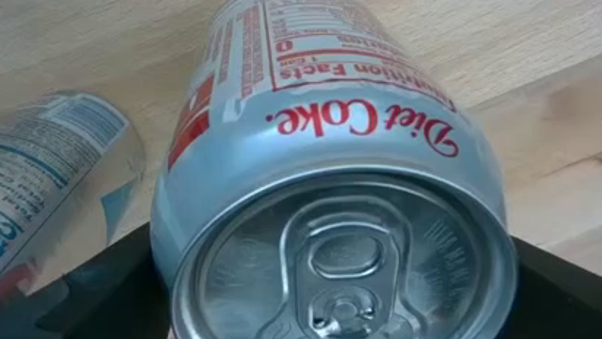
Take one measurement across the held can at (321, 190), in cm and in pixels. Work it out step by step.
Real size ≈ 6.1 cm
Opposite edges: (152, 223), (494, 158)
Size in the image = √((494 − 152)² + (223 − 158)²) = 348 px
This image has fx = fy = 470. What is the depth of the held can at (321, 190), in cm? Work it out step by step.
Depth = focal length × real size / size in the image = 470 × 6.1 / 348 = 8.2 cm
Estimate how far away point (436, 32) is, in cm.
18.8
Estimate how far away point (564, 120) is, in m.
0.257
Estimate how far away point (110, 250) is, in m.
0.085
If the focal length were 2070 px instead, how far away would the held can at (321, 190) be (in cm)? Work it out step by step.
Depth = focal length × real size / size in the image = 2070 × 6.1 / 348 = 36.3 cm
